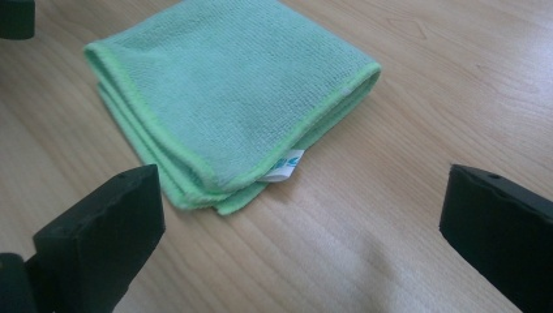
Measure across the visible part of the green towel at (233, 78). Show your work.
Actual size ~ 12.0 cm
Edges: (134, 147), (314, 23)
Apparent size = sqrt((314 - 134)**2 + (147 - 23)**2) = 219 px
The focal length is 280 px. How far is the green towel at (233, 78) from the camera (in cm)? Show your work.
Depth = focal length * actual size / apparent size = 280 * 12.0 / 219 = 15.3 cm
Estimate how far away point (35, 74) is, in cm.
19.6
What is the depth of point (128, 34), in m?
0.163
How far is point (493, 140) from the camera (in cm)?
15.6
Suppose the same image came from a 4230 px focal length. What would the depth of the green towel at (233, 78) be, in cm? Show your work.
Depth = focal length * actual size / apparent size = 4230 * 12.0 / 219 = 231.8 cm
